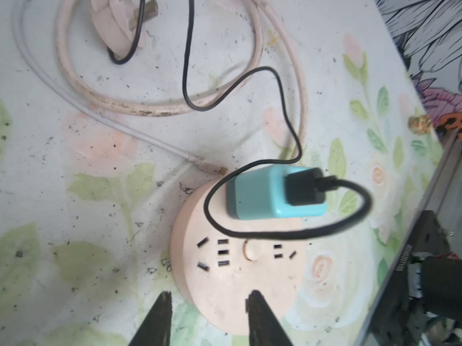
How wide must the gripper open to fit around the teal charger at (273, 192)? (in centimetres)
Around 2.5 centimetres
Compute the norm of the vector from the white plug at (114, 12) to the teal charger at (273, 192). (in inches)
Around 5.3 inches
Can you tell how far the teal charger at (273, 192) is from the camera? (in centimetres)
Around 10.7 centimetres
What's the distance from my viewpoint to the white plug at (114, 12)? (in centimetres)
Around 12.9 centimetres
